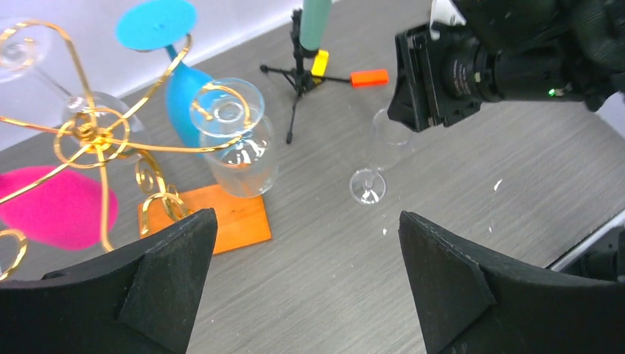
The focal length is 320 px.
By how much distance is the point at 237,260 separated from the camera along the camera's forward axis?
0.532 meters

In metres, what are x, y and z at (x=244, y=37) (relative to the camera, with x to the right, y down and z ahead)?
(-0.154, -0.318, 0.718)

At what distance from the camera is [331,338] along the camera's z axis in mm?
488

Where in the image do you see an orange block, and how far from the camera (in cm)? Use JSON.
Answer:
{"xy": [368, 77], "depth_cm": 65.8}

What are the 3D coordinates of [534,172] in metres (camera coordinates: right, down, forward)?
(0.418, -0.010, 0.593)

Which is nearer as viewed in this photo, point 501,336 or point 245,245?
point 501,336

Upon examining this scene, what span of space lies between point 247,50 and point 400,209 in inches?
18.62

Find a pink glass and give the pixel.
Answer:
(51, 206)

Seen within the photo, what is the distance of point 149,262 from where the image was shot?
8.9cm

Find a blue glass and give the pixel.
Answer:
(177, 81)

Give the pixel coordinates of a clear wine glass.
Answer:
(239, 140)

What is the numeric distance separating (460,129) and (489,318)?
0.621 meters

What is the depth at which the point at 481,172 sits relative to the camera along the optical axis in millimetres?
593

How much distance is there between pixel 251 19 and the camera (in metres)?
0.705

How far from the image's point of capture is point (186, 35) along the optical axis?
0.288m

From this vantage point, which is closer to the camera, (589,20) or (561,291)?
(561,291)

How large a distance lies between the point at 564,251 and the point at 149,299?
66.4 centimetres

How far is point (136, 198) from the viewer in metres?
0.572

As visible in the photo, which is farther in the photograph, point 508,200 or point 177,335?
point 508,200

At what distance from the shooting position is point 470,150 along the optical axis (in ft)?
2.004

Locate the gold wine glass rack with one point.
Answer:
(96, 133)

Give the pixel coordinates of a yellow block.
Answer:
(319, 63)

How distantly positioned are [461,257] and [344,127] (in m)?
0.553
